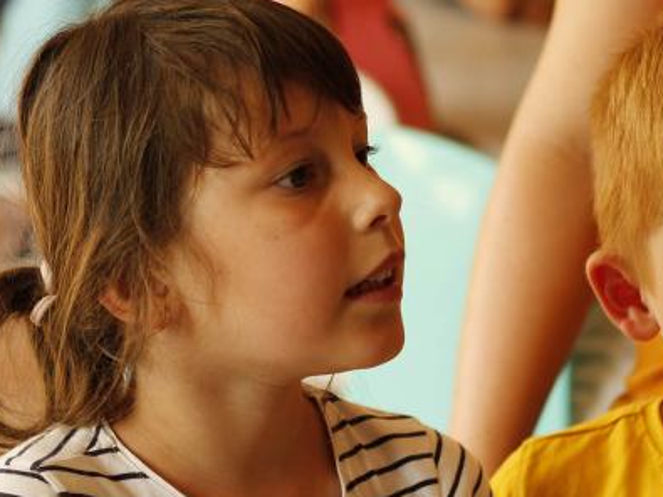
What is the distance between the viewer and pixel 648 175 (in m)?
1.63

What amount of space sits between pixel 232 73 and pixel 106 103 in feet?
0.25

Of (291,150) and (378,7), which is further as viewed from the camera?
(378,7)

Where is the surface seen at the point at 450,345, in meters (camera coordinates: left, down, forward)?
(-0.11, 0.09, 2.53)

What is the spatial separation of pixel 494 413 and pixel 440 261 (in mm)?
569

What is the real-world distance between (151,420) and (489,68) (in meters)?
4.95

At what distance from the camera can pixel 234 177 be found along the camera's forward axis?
1.55 meters

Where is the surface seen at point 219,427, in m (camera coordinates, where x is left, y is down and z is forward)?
(0.06, 0.10, 1.63)

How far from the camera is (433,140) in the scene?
275cm

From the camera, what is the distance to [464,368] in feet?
6.77

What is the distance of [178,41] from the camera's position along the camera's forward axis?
62.3 inches

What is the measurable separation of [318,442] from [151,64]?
10.6 inches

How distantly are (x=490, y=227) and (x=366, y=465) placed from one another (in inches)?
16.0

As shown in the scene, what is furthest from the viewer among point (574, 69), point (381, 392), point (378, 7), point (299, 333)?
point (378, 7)

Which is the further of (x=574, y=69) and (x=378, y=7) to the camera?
(x=378, y=7)

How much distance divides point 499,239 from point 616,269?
32cm

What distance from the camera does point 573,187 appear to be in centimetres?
204

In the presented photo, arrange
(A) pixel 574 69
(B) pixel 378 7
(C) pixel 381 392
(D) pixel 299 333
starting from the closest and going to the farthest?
(D) pixel 299 333
(A) pixel 574 69
(C) pixel 381 392
(B) pixel 378 7

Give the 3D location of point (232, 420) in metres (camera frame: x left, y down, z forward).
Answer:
(0.06, 0.10, 1.64)

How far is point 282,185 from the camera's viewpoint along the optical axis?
1.56 metres

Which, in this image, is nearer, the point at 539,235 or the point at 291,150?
the point at 291,150

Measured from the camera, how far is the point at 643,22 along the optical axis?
6.62 ft

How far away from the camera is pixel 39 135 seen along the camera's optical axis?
1633 mm
